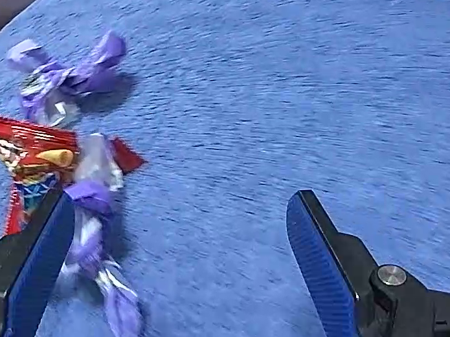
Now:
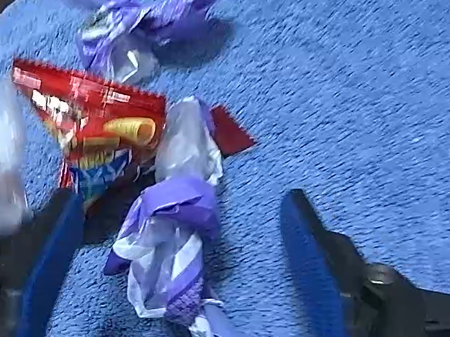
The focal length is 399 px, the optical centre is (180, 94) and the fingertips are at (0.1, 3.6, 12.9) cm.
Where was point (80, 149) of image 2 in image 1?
[22, 172]
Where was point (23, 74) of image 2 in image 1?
out of view
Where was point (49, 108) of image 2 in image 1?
[0, 145]
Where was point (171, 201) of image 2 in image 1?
[77, 196]
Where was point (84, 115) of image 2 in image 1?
[23, 150]
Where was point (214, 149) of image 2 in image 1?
[116, 168]
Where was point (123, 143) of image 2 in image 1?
[51, 166]
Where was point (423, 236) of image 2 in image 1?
[269, 220]
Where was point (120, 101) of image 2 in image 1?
[46, 139]
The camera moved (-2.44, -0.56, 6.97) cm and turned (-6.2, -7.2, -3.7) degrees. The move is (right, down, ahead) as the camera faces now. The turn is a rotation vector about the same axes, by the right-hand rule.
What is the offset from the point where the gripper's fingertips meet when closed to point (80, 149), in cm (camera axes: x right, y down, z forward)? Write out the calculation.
Match in image 1: (22, 172)
Lens distortion: too large to triangulate
Estimated depth ≈ 13.9 cm
Right of the camera = (x − centre x) × depth ÷ focal length = (80 − 180) × 13.9 ÷ 399 = -3.5 cm
Down from the camera = (y − centre y) × depth ÷ focal length = (149 − 94) × 13.9 ÷ 399 = 1.9 cm
From the fingertips = (right, down, depth) − fingertips = (-3.5, 1.9, 13.9) − (0.1, 3.6, 12.9) = (-3.6, -1.7, 1.0) cm
Between the fingers? maybe
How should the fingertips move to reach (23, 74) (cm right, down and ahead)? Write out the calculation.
Match in image 1: out of view, so can't triangulate
Estimated depth ≈ 14.8 cm
Right of the camera ≈ -6.2 cm
Down from the camera ≈ -0.8 cm
From the fingertips = (right, down, depth) − fingertips = (-6.2, -0.8, 14.8) − (0.1, 3.6, 12.9) = (-6.3, -4.4, 1.9) cm
Between the fingers? no
